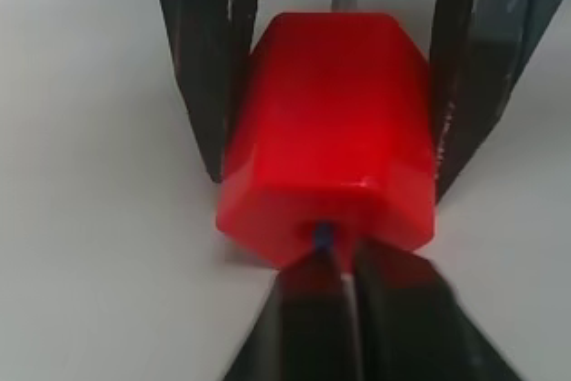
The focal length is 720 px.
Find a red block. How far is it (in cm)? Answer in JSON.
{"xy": [327, 155], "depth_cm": 9.1}
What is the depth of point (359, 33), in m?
0.102
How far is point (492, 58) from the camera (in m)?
0.095
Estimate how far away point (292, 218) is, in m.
0.095
